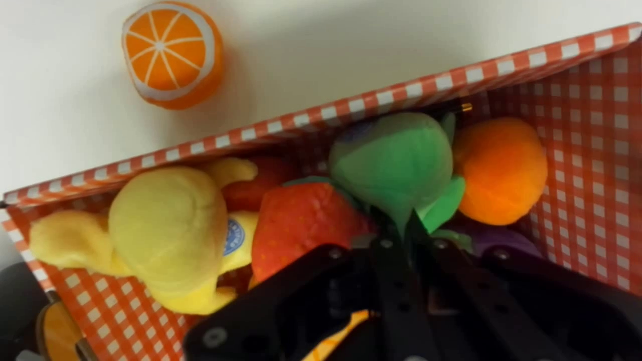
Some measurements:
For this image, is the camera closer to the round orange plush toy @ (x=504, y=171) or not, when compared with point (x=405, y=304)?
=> No
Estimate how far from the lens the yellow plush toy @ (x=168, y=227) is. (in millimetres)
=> 144 mm
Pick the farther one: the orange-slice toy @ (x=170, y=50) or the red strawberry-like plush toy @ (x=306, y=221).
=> The orange-slice toy
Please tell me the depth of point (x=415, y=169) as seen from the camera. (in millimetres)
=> 151 mm
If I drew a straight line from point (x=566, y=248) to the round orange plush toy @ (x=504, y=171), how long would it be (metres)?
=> 0.055 m
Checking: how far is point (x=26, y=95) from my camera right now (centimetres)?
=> 24.0 cm
